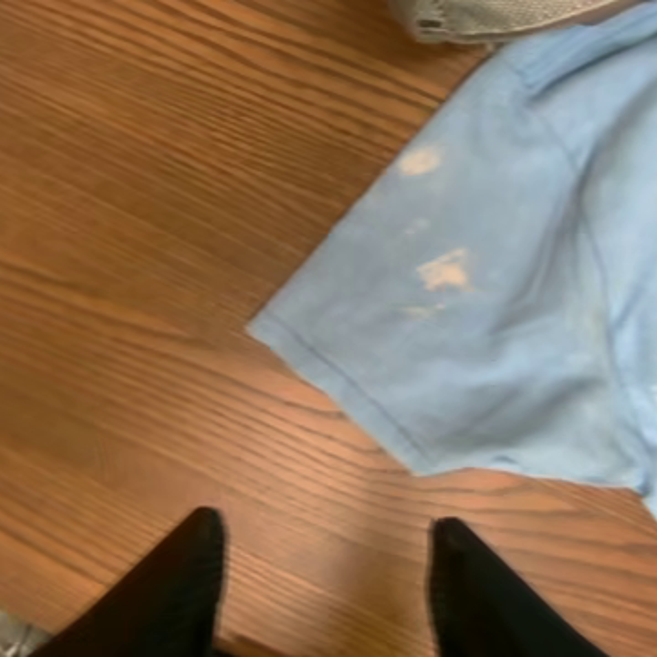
1. would 10 cm of forward travel leave the gripper short of the light blue fabric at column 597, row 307
Answer yes or no.
yes
2. Would the gripper have to move left or right to meet the light blue fabric?
Going by the photo, right.
